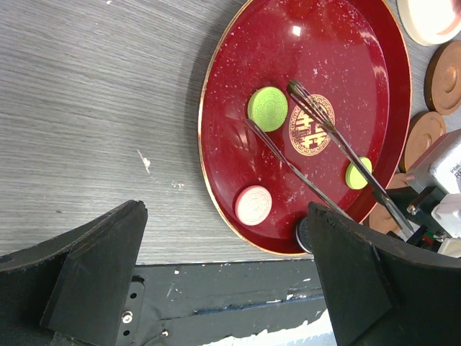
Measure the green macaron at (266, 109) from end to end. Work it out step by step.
Physical size ≈ 4.2 cm
Endpoints: (255, 122), (282, 92)
Apparent size = √((282 − 255)² + (122 − 92)²) = 40 px
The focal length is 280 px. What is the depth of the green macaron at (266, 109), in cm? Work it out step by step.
Distance from the camera = focal length × physical size / apparent size = 280 × 4.2 / 40 = 29.4 cm
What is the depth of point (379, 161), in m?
0.40
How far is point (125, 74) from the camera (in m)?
0.23
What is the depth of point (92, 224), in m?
0.10
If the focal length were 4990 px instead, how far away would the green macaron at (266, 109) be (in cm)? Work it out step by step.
Distance from the camera = focal length × physical size / apparent size = 4990 × 4.2 / 40 = 524.0 cm
